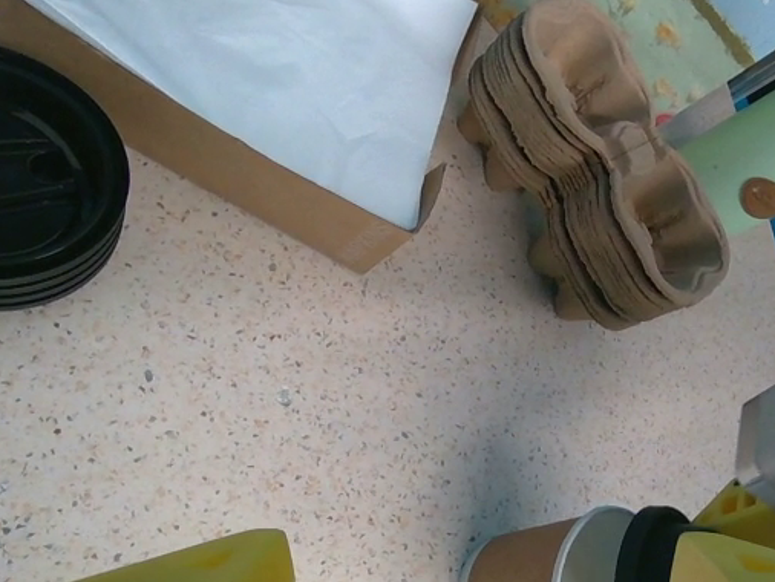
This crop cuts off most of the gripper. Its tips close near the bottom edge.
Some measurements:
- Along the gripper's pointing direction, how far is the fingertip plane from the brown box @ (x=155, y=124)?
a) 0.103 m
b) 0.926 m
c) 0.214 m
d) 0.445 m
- c
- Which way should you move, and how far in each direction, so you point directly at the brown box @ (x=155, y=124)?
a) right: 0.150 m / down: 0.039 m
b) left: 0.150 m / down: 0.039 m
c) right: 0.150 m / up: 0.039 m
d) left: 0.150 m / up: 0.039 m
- d
